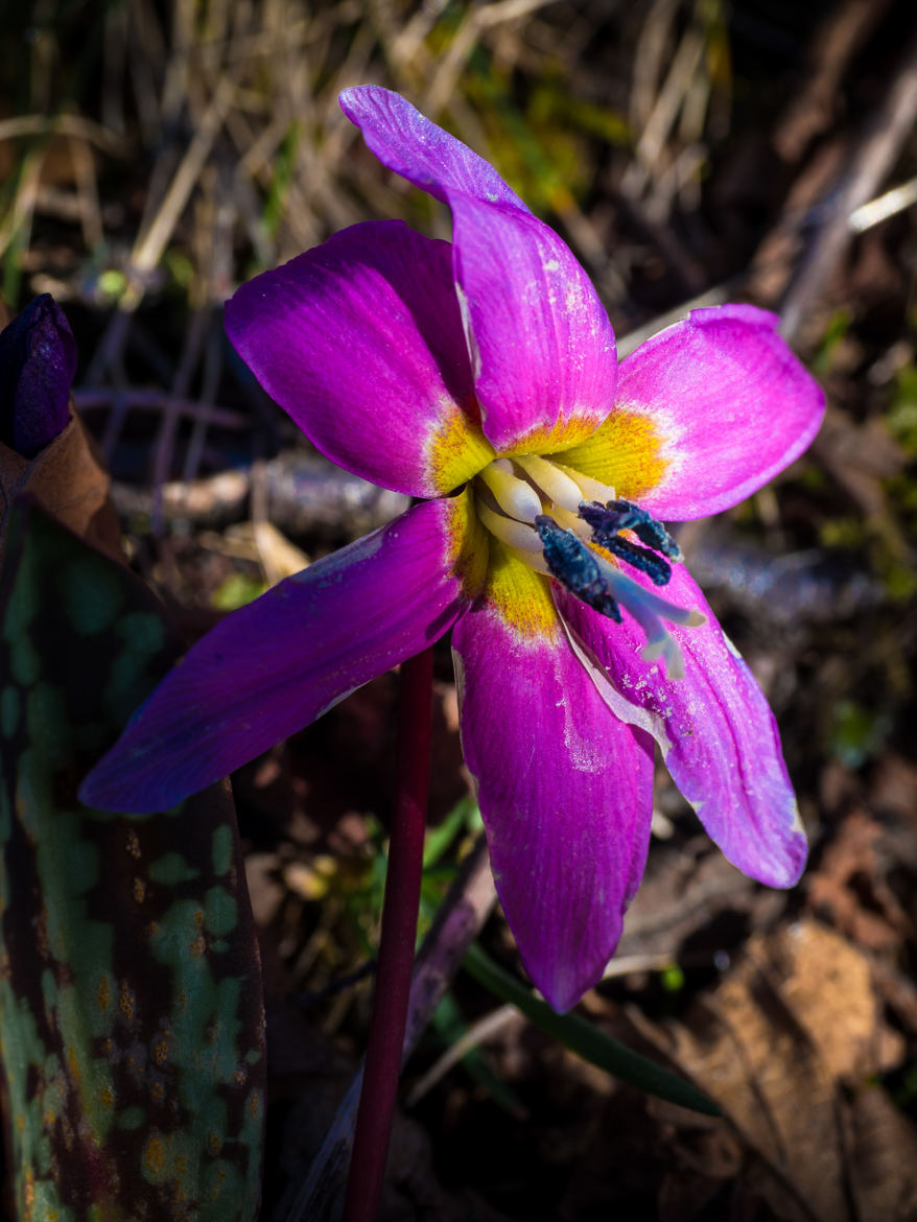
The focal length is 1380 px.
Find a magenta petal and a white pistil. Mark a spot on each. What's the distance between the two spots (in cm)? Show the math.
Magenta petal: pixel (551, 797), depth ~ 8.5 cm
White pistil: pixel (652, 617), depth ~ 8.3 cm
Difference across the image ~ 1.3 cm
Depth difference = 8.5 - 8.3 = 0.2 cm
Straight-line distance = sqrt(difference across the image**2 + depth difference**2) = sqrt(1.3**2 + 0.2**2) = 1.3 cm
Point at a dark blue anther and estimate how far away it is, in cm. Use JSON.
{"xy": [574, 567], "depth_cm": 8.5}
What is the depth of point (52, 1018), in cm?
7.9
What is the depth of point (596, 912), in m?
0.084
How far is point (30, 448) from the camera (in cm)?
9.0
